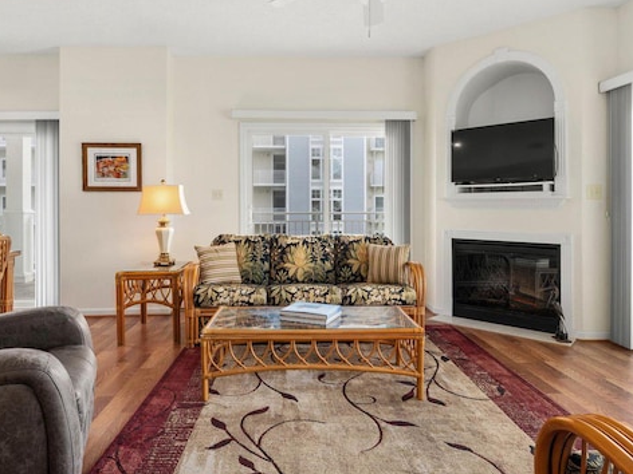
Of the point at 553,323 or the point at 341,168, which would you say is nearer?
the point at 553,323

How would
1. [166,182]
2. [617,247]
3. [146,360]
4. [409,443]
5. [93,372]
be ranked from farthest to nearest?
[166,182] → [617,247] → [146,360] → [409,443] → [93,372]

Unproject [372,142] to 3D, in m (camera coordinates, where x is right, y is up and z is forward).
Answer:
(0.60, 1.05, 5.07)

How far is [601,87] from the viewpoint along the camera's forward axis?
149 inches

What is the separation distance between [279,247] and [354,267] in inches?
27.1

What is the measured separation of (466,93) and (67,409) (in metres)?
4.33

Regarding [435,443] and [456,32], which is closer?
[435,443]

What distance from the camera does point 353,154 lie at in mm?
5046

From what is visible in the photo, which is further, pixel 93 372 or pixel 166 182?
pixel 166 182

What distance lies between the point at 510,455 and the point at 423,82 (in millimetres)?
3895

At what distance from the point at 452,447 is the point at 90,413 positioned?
1.50 metres

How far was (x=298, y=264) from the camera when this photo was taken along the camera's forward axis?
13.1 feet

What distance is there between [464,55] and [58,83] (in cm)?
412

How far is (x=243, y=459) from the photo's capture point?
189 centimetres

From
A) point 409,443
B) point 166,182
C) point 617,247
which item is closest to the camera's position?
point 409,443

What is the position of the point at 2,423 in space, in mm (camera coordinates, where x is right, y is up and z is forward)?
(-811, -482, 1129)

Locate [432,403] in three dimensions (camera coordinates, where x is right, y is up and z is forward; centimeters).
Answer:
(61, -89, 251)

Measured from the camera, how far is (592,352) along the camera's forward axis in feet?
11.7

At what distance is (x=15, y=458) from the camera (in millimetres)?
1141

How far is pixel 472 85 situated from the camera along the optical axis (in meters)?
4.45

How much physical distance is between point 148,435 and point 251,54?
12.5ft

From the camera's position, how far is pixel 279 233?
182 inches

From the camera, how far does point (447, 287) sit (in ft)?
15.1
